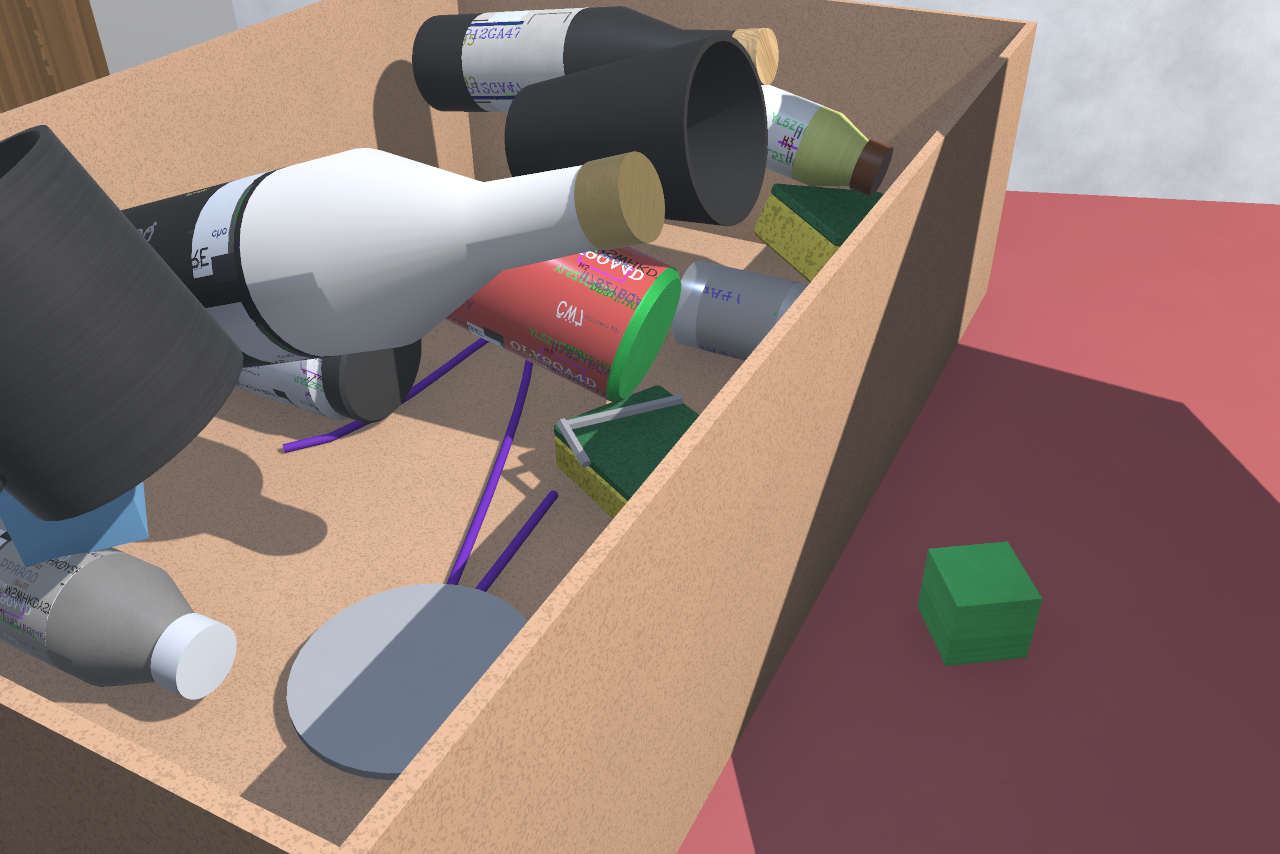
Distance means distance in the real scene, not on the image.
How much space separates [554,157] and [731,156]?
0.302ft

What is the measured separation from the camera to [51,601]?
0.43m

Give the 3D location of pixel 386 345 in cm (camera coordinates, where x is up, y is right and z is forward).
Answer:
(3.1, -9.6, 42.6)

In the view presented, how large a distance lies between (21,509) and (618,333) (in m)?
0.26

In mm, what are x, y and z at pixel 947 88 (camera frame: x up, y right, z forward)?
(202, 183, 668)

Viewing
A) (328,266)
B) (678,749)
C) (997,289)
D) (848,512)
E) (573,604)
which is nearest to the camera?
(573,604)

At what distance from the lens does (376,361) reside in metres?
0.58

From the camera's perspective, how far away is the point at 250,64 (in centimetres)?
64.1

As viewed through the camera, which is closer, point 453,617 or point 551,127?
point 453,617

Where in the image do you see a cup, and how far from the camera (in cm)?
(656,125), 49.7 cm

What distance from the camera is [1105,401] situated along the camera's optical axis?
0.62m

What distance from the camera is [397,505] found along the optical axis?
546 mm

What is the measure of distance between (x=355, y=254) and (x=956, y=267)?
33.8 centimetres

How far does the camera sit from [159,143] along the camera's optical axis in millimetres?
599

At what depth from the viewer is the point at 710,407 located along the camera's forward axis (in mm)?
315

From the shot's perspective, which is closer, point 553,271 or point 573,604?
point 573,604

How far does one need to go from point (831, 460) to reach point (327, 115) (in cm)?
43.0

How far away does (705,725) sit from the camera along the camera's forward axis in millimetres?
382
